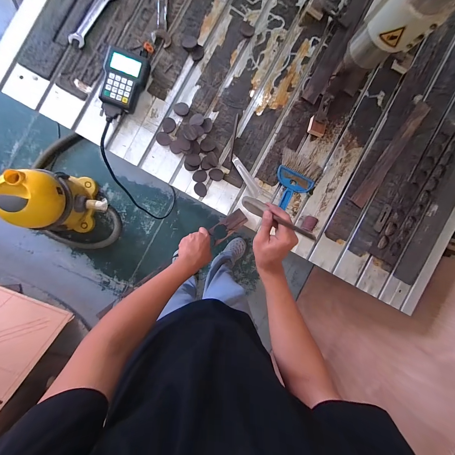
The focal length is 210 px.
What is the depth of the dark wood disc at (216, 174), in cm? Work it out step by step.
Opposite edges: (208, 174), (224, 174)
Physical span: about 4.8 cm
Span in the image = 224 - 208 = 16 px
Depth = focal length * physical span / span in the image = 210 * 4.8 / 16 = 63.0 cm
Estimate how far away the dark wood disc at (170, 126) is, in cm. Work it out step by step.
Opposite edges: (169, 117), (169, 133)
Physical span: about 4.8 cm
Span in the image = 133 - 117 = 16 px
Depth = focal length * physical span / span in the image = 210 * 4.8 / 16 = 63.0 cm
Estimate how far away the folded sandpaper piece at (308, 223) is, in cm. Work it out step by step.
Opposite edges: (313, 216), (305, 230)
Physical span: about 4.9 cm
Span in the image = sqrt((313 - 305)^2 + (230 - 216)^2) = 16 px
Depth = focal length * physical span / span in the image = 210 * 4.9 / 16 = 64.3 cm
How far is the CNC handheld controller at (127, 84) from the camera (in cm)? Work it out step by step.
Opposite edges: (133, 53), (113, 106)
Physical span: about 15.8 cm
Span in the image = sqrt((133 - 113)^2 + (106 - 53)^2) = 57 px
Depth = focal length * physical span / span in the image = 210 * 15.8 / 57 = 58.2 cm
